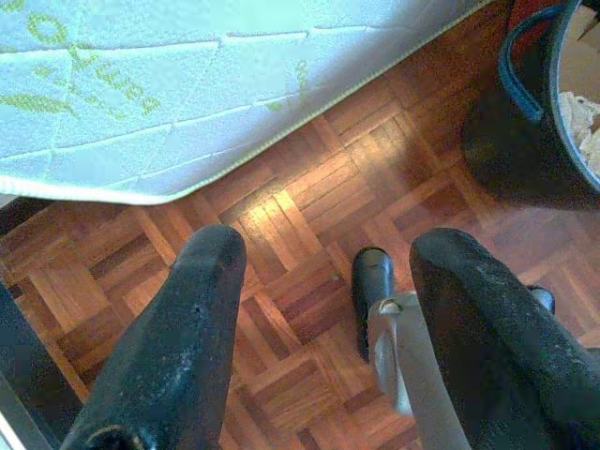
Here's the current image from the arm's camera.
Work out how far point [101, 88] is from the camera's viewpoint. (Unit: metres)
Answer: 0.225 metres
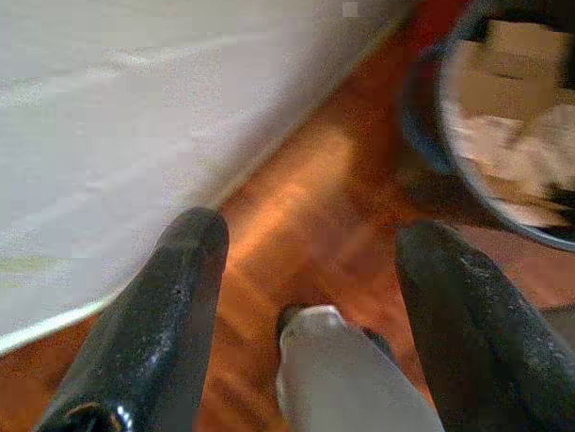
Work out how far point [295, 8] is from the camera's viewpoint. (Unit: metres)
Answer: 0.353 metres
